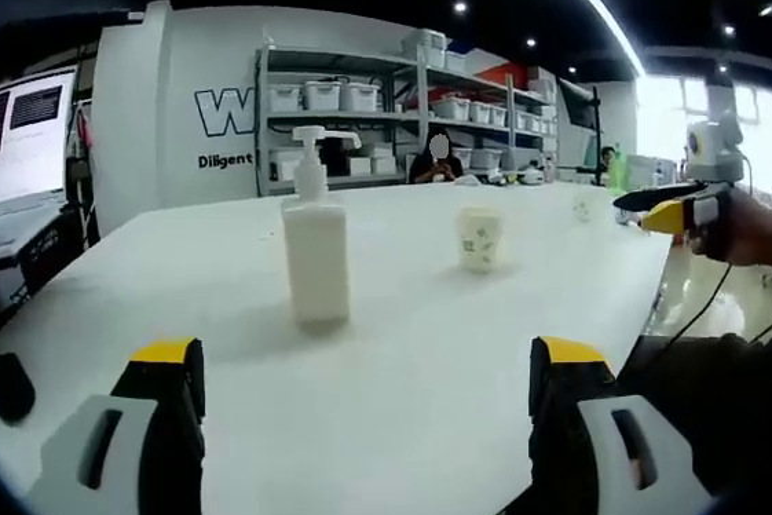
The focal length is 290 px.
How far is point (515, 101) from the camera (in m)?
3.832
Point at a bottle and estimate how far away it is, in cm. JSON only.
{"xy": [317, 263], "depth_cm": 26.2}
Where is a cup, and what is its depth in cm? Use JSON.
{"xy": [478, 238], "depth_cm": 37.3}
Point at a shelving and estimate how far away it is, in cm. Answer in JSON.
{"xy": [365, 116], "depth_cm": 259.5}
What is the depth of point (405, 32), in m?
3.367
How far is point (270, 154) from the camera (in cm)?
275.2
